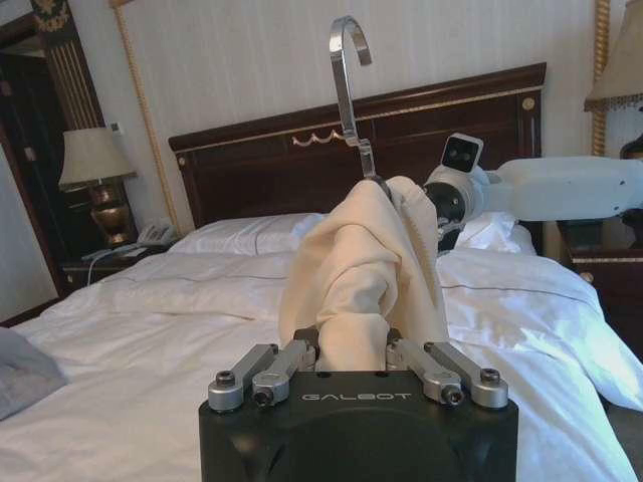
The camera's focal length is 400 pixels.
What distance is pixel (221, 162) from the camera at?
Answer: 2.22 m
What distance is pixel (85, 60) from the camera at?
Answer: 2.41 m
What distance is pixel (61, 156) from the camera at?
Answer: 3.21 m
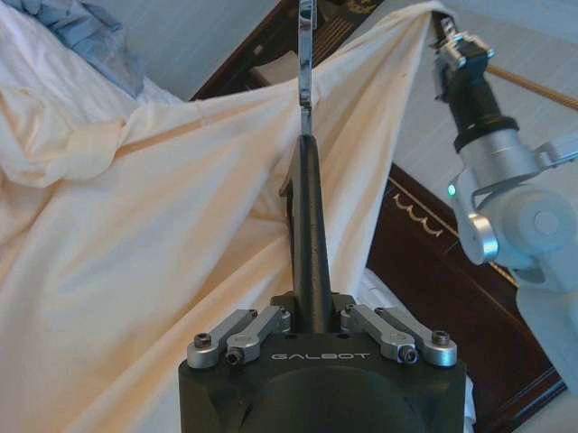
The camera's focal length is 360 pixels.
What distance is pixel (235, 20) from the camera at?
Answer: 3.37 m
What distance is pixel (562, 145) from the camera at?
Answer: 0.37 m
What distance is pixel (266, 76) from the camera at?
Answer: 2.47 m
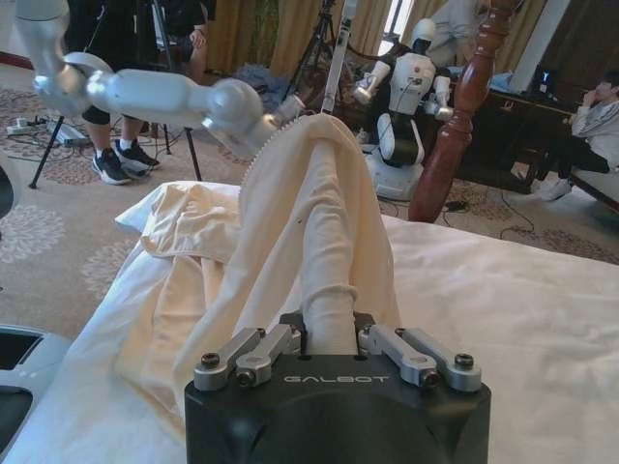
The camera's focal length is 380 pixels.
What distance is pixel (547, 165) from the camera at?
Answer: 3.50 m
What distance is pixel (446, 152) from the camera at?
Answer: 1.02 m
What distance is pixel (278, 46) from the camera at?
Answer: 4.21 m
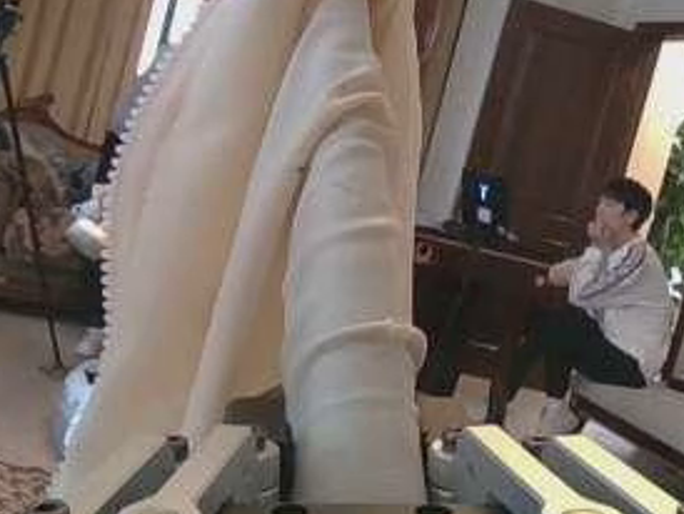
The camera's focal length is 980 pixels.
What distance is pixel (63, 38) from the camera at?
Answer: 4.43 m
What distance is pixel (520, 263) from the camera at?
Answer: 3.69 m
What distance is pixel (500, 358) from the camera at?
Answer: 3.98 m
